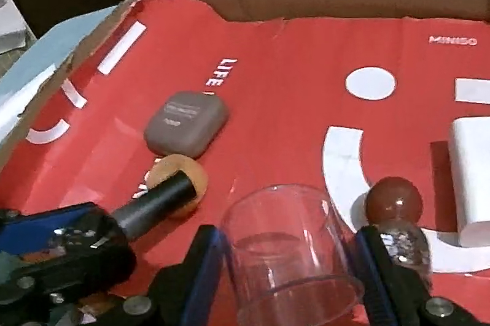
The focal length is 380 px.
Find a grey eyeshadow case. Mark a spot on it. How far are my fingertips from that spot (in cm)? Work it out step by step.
Where the fingertips would meet: at (290, 244), depth ≈ 12.9 cm
Grey eyeshadow case: at (188, 122), depth ≈ 23.0 cm
Forward = object depth - fingertip depth = 23.0 - 12.9 = 10.1 cm
Right of the fingertips ≈ -6.3 cm
Down from the fingertips ≈ -4.8 cm
Distance = sqrt(forward^2 + right^2 + down^2) = sqrt(10.1^2 + (-6.3)^2 + (-4.8)^2) = 12.8 cm
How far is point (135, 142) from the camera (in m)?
0.256
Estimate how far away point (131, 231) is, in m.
0.157
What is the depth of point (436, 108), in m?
0.214
